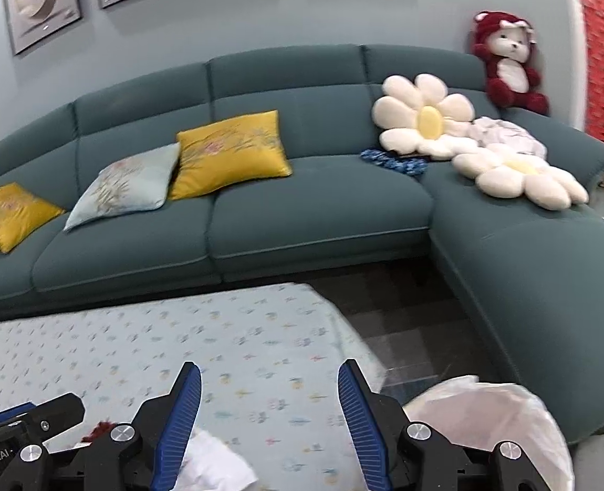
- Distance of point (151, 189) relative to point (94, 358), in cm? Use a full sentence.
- A straight line from point (94, 358) to point (151, 189) would be 72.0 cm long.
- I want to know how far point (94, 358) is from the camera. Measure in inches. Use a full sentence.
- Relative to the camera, point (94, 358) sits at a depth of 17.5 in.
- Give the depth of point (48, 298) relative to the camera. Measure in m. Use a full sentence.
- Point (48, 298) lies at roughly 0.897 m from the camera.
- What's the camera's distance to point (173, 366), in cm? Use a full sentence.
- The range from the camera to point (173, 366) is 43.2 cm.
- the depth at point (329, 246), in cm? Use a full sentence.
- Seen from the camera, point (329, 246) lies at a depth of 95.5 cm.
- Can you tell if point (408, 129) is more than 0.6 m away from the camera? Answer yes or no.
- yes
